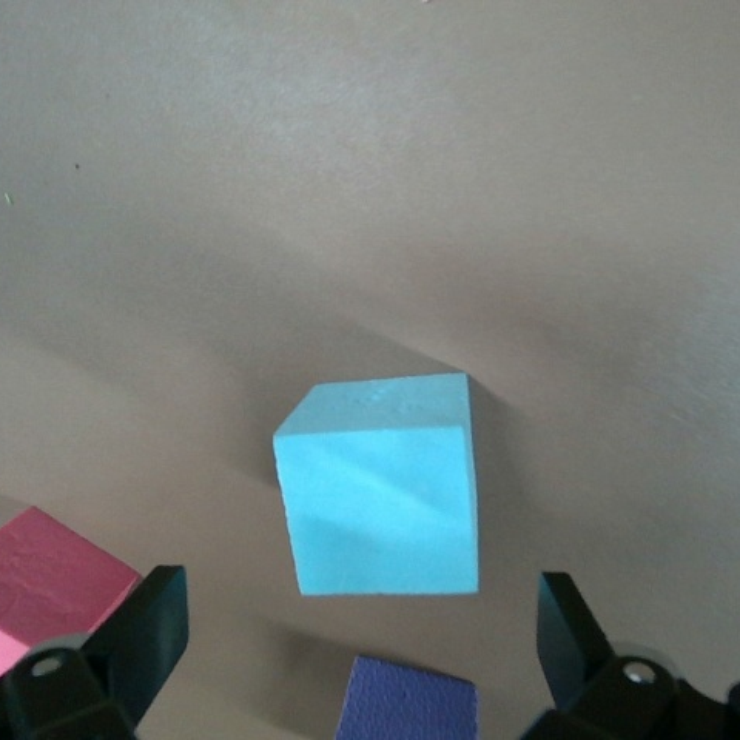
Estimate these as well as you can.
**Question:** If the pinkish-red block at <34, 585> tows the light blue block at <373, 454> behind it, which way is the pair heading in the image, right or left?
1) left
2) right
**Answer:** 1

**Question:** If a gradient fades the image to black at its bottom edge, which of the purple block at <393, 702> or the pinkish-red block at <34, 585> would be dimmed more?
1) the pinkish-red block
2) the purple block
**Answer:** 2

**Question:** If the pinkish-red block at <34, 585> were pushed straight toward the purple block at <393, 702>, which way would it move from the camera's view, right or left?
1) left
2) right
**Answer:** 2

